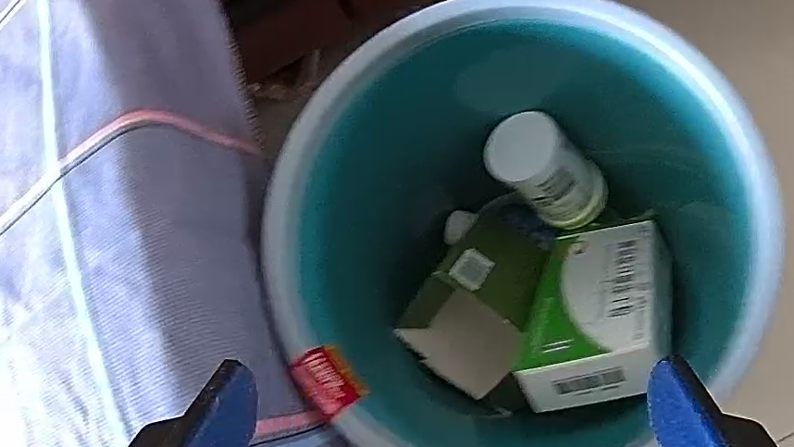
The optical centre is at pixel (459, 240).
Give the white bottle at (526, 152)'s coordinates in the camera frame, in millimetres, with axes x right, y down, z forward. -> (45, -41, 352)
